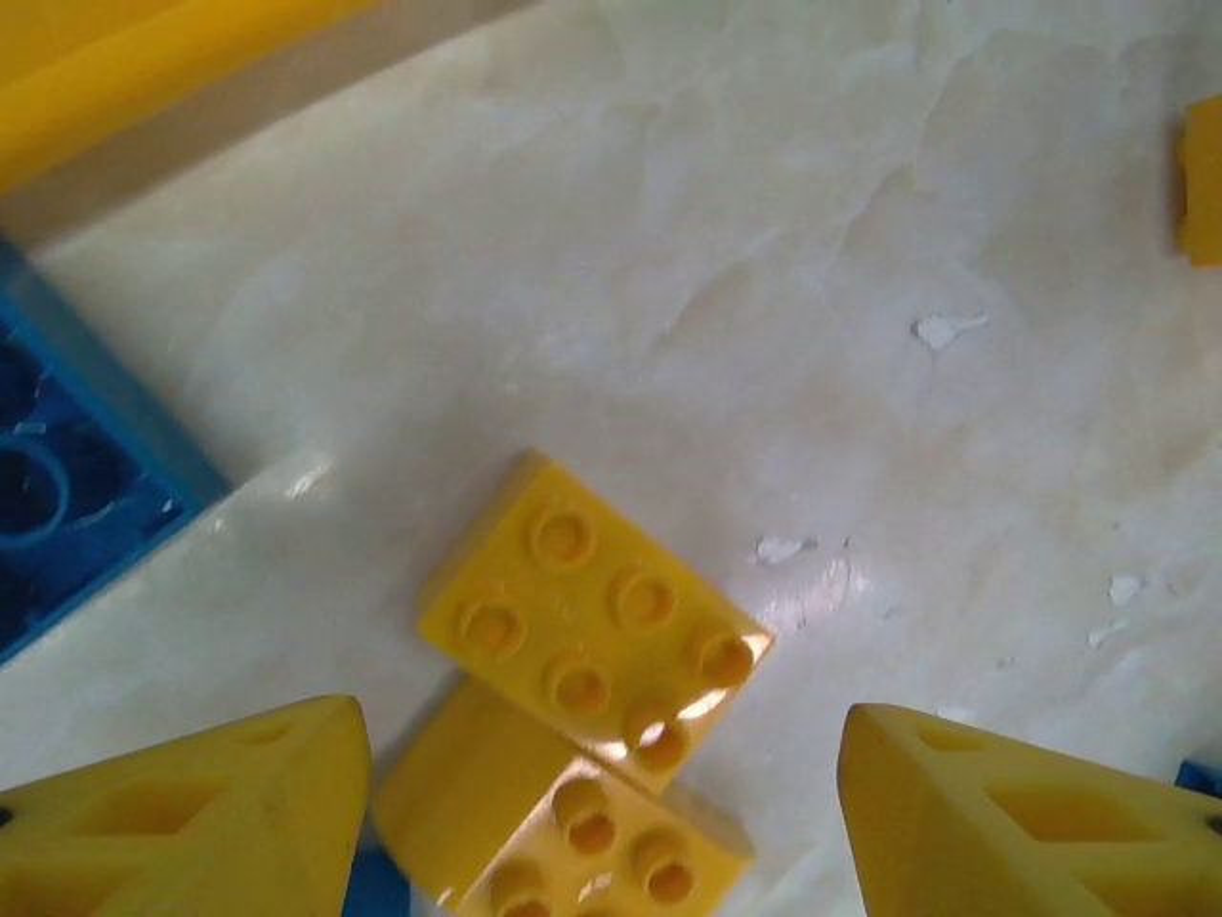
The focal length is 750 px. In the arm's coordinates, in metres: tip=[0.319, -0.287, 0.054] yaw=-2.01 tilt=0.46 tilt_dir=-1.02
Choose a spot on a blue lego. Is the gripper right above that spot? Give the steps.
Blue lego: pixel (67, 478)
Spot straight below the gripper: (575, 693)
Gap right in the picture ≈ -0.064 m
Gap up in the picture ≈ 0.033 m
Picture right, in the arm's axes = (cos(yaw), sin(yaw)) = (cos(-2.01), sin(-2.01)) = (-0.425, -0.905)
Picture up, in the arm's axes = (-sin(yaw), cos(yaw)) = (0.905, -0.425)
Move = gap right × picture right + gap up × picture up = -0.064 × (-0.425, -0.905) + 0.033 × (0.905, -0.425) = (0.057, 0.044) m
Target = tip + move = (0.319, -0.287) + (0.057, 0.044) = (0.376, -0.243) m
Distance to move = √(0.057² + 0.044²) = 0.072 m
Lined up (within 0.02 m)? 0.072 ≥ 0.02, so no
